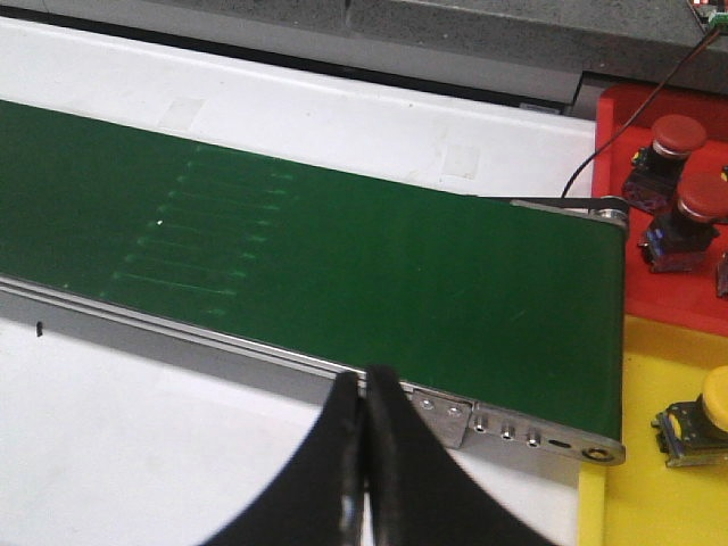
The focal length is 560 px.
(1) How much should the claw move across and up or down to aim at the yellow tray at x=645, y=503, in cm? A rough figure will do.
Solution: 17 to the right; 18 down
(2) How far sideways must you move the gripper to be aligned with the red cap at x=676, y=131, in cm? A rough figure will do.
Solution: 23 to the right
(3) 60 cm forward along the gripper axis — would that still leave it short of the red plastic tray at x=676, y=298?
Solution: no
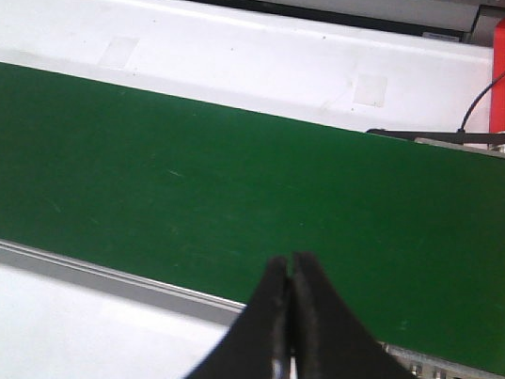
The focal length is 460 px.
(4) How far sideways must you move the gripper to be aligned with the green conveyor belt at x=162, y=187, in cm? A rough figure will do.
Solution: 9 to the left
